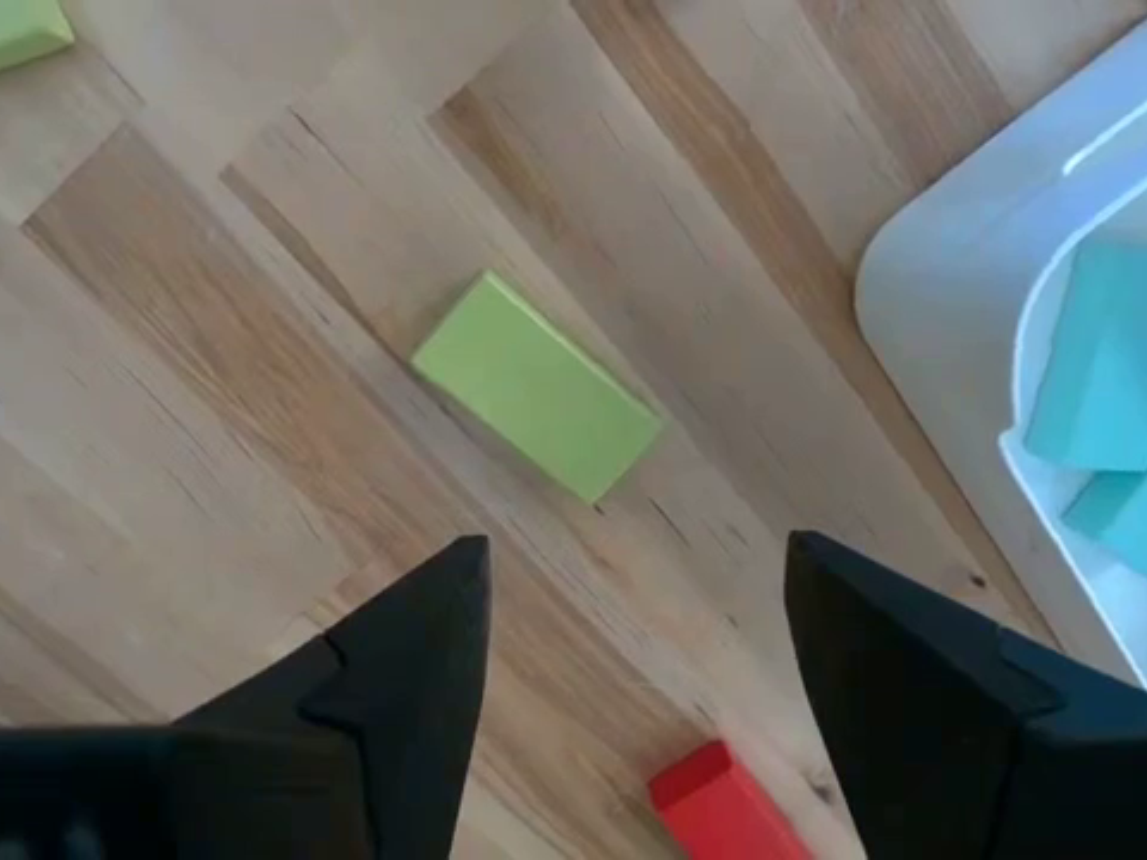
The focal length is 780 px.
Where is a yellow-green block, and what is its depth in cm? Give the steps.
Position in the image: (538, 385)
Endpoints: (447, 315), (625, 470)
Span in pixels = sqrt((625 - 447)**2 + (470 - 315)**2) = 236 px
Actual span ~ 6.1 cm
Depth = focal length * actual span / span in pixels = 780 * 6.1 / 236 = 20.2 cm
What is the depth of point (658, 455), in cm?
22.4
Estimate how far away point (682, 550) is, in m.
0.234
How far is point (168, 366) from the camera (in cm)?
19.9
